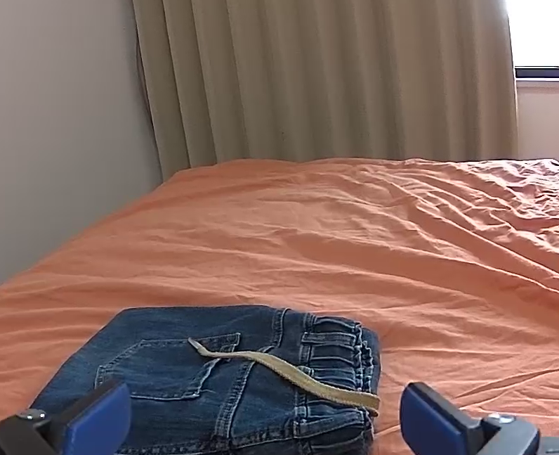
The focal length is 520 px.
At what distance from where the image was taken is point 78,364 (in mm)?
555

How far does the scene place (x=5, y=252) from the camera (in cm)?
137.1

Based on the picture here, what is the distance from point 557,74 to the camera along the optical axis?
1719mm

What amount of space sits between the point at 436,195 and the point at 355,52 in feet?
3.08

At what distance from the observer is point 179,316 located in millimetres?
619

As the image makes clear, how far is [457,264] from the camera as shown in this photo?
2.243ft

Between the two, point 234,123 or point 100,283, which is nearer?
point 100,283

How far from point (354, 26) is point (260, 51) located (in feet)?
1.25

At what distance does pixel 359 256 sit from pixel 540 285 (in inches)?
10.72

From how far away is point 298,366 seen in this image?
19.74 inches

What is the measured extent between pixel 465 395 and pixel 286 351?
18.7 cm

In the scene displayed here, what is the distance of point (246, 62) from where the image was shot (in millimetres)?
1936

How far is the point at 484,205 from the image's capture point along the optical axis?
0.93 m

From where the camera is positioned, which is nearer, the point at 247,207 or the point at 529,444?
the point at 529,444

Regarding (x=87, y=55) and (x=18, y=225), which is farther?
(x=87, y=55)

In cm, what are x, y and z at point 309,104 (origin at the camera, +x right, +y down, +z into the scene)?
(11.0, -45.5, 190.8)

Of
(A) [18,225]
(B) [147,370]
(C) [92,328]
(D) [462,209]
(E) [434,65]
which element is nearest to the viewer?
(B) [147,370]

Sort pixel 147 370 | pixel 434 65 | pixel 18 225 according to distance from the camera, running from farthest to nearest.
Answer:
pixel 434 65
pixel 18 225
pixel 147 370

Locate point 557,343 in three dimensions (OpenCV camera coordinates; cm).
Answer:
(31.4, 12.5, 52.1)

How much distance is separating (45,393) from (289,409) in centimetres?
27.3

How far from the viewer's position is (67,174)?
1656 mm

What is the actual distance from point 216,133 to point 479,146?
3.305 ft

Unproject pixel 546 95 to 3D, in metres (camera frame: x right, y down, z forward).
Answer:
(0.987, -0.501, 1.730)
